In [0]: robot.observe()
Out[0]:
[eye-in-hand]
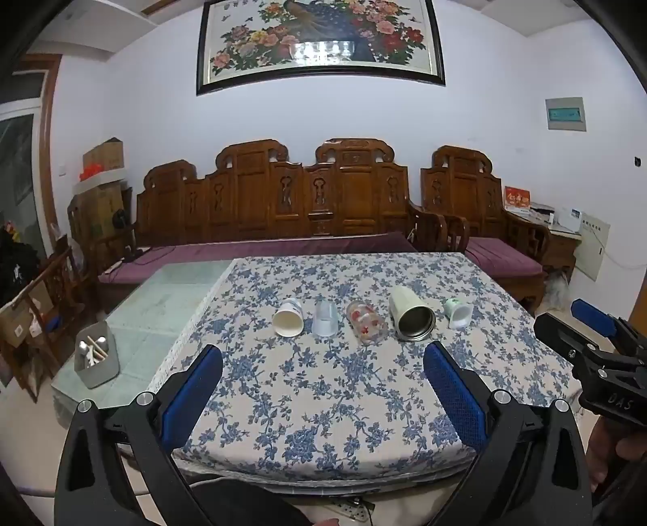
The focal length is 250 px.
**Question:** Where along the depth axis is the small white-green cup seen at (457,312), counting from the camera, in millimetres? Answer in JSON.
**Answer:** {"answer_mm": 537}

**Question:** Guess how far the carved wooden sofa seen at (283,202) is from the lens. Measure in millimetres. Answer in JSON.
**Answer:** {"answer_mm": 1589}

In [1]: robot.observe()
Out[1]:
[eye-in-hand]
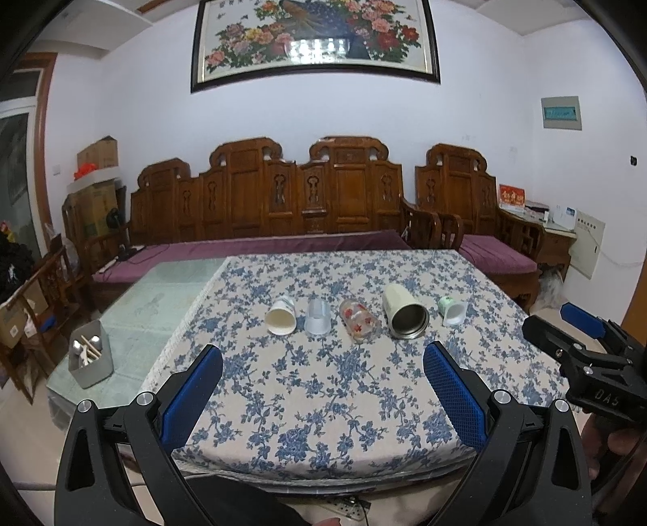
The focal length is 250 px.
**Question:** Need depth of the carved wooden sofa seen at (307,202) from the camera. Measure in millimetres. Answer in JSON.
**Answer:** {"answer_mm": 1577}

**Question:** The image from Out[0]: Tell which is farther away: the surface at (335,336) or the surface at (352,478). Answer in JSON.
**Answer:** {"answer": "surface at (335,336)"}

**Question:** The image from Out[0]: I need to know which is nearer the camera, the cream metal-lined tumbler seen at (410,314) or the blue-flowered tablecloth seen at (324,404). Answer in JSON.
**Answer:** {"answer": "blue-flowered tablecloth"}

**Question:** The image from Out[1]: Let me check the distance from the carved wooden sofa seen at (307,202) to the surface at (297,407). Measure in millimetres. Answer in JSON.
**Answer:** {"answer_mm": 1388}

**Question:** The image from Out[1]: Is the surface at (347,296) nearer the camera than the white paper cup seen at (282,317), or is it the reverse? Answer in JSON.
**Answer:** {"answer": "white paper cup seen at (282,317)"}

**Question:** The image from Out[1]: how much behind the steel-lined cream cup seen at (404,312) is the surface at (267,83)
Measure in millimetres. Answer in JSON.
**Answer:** {"answer_mm": 782}

